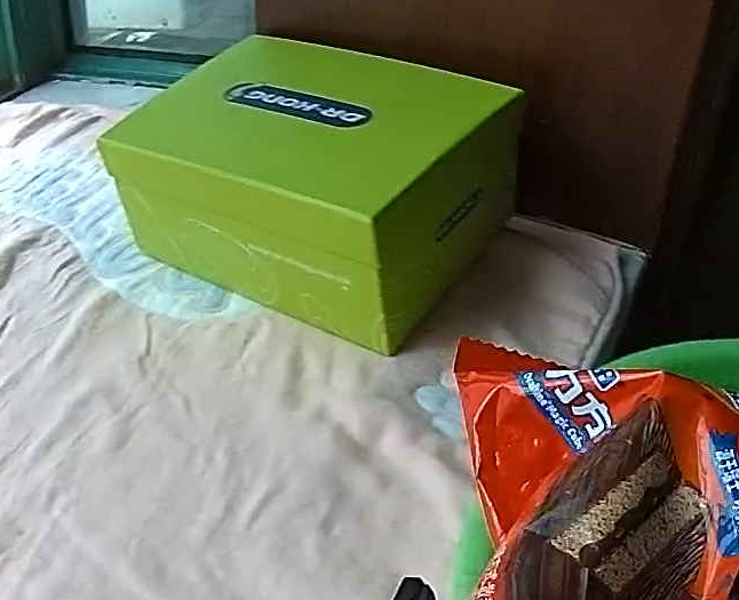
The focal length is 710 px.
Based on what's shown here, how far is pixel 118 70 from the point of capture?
2.441 ft

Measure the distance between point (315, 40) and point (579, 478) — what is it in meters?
0.411

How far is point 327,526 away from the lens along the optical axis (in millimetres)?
278

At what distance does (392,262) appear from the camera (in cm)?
32.3

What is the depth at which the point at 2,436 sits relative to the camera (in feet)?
1.099

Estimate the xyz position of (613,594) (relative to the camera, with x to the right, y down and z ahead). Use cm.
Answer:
(3.6, 4.5, 9.6)

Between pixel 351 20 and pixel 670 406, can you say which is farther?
pixel 351 20

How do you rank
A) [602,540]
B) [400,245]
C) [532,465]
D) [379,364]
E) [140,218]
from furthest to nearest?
[140,218] > [379,364] > [400,245] > [532,465] > [602,540]

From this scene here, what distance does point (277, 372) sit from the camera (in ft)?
1.154

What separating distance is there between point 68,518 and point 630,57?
36.7 cm

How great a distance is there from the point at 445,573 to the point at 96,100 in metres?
0.632

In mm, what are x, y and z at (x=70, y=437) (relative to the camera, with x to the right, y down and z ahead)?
(-155, 61, 330)

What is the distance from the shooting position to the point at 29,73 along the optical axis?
76.5 centimetres

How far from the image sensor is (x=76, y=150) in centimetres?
59.1

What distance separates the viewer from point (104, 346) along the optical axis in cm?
37.9

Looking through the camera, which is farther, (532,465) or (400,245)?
(400,245)

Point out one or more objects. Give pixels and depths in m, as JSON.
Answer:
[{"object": "lime-green shoe box", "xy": [320, 181], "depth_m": 0.321}, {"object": "orange cake wrapper", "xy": [618, 558], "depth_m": 0.099}, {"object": "pink bedspread", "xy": [0, 501], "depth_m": 0.302}]

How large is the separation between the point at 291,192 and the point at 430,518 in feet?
0.509
